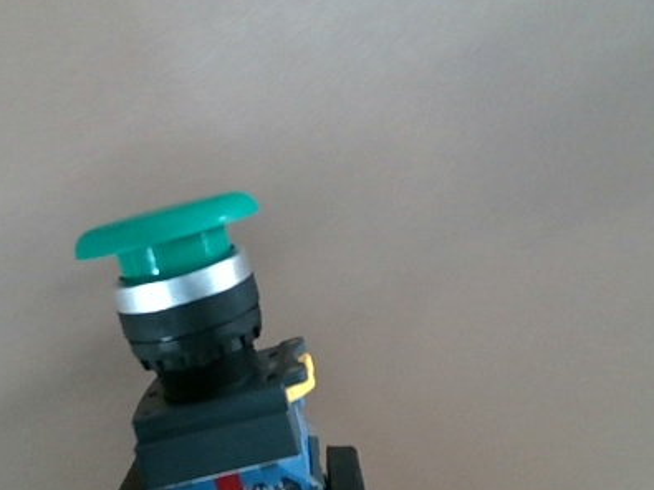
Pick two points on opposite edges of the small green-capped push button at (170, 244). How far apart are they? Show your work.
Real size ≈ 1.3 cm
Opposite edges: (161, 209), (178, 274)
Size in pixels = √((178 − 161)² + (274 − 209)²) = 67 px
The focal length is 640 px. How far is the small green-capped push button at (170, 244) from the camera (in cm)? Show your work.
Distance = focal length × real size ÷ size in pixels = 640 × 1.3 ÷ 67 = 12.4 cm
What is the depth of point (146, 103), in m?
0.283
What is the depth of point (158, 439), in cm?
12.5
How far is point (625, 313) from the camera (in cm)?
31.4
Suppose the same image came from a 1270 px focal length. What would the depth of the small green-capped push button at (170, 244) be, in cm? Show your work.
Distance = focal length × real size ÷ size in pixels = 1270 × 1.3 ÷ 67 = 24.6 cm
